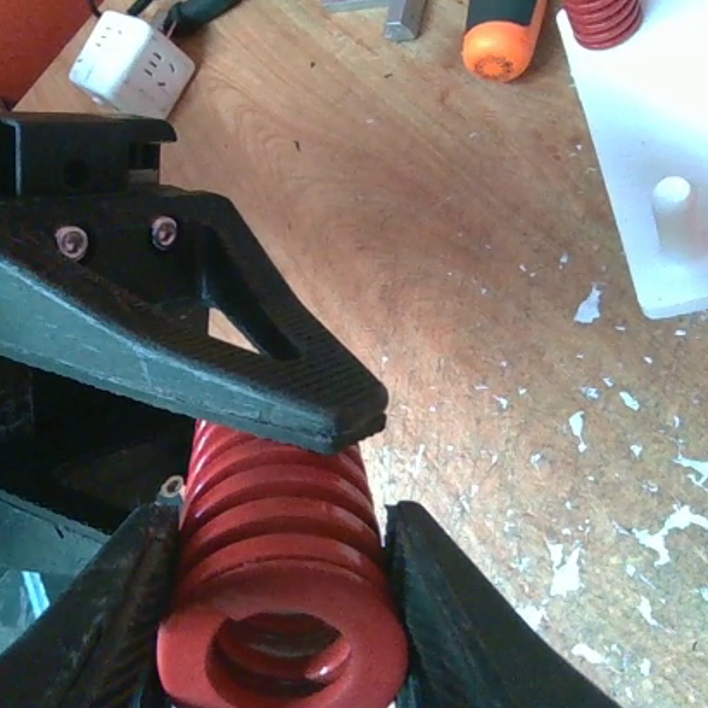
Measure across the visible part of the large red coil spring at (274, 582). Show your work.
True size ≈ 2.6 cm
Edge pixels: (180, 567), (393, 601)
Apparent size = sqrt((393 - 180)^2 + (601 - 567)^2) = 216 px
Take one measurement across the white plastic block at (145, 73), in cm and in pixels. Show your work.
True size ≈ 7.1 cm
Edge pixels: (87, 42), (180, 92)
Apparent size = sqrt((180 - 87)^2 + (92 - 42)^2) = 106 px
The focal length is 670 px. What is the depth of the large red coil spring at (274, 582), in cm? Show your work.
Distance from the camera = focal length * true size / apparent size = 670 * 2.6 / 216 = 8.1 cm
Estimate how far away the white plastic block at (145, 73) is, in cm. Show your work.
Distance from the camera = focal length * true size / apparent size = 670 * 7.1 / 106 = 44.9 cm
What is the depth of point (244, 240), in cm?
13.9
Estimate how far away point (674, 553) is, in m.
0.251
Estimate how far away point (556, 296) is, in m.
0.303
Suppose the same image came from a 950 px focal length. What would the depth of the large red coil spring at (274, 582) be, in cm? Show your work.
Distance from the camera = focal length * true size / apparent size = 950 * 2.6 / 216 = 11.4 cm
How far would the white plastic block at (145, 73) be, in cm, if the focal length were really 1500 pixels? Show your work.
Distance from the camera = focal length * true size / apparent size = 1500 * 7.1 / 106 = 100.5 cm
